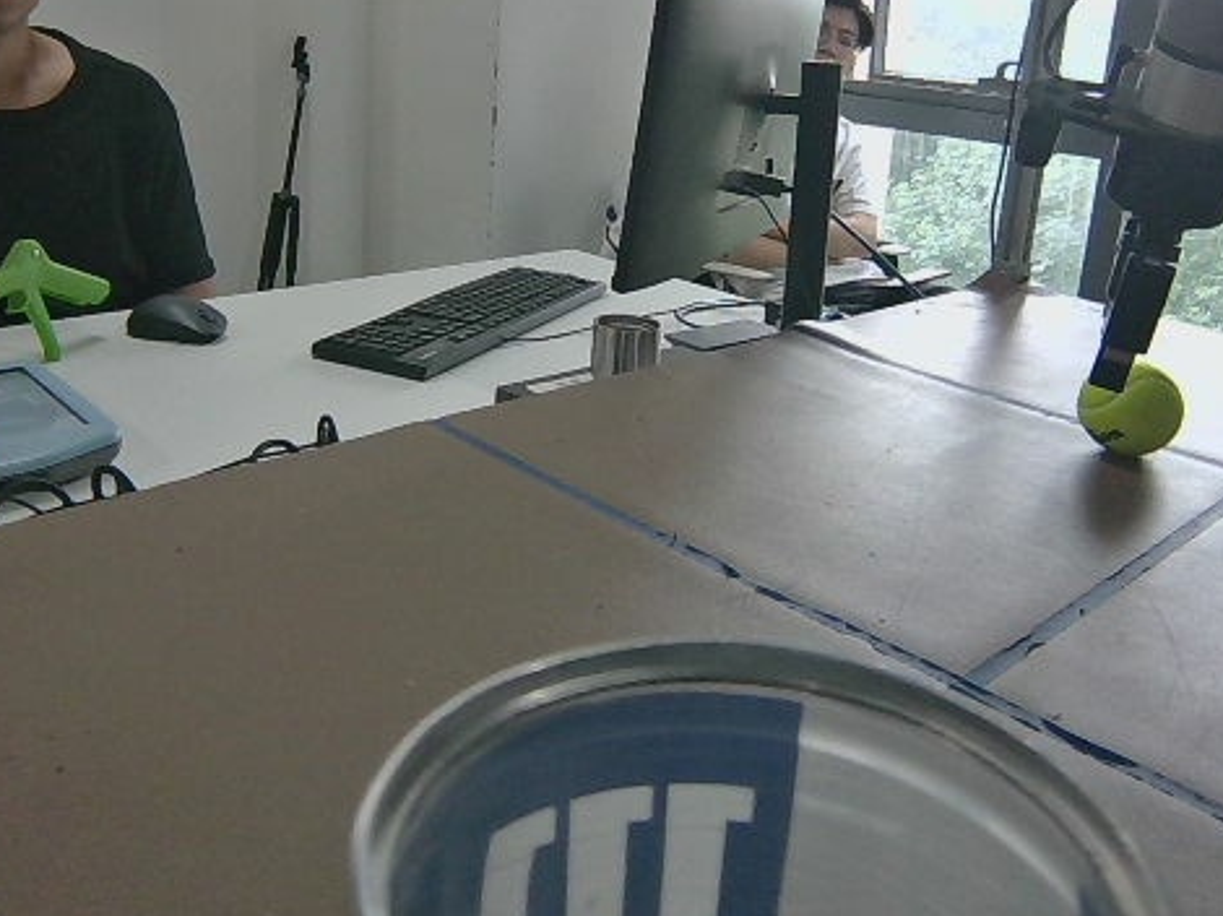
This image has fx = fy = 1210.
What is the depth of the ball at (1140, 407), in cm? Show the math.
Actual span ~ 6.2 cm
Edge pixels: (1089, 432), (1176, 390)
Span in the image = sqrt((1176 - 1089)**2 + (432 - 390)**2) = 97 px
Distance = focal length * actual span / span in the image = 1210 * 6.2 / 97 = 77.3 cm
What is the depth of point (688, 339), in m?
1.285
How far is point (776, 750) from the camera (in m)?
0.489
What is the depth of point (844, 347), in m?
1.086
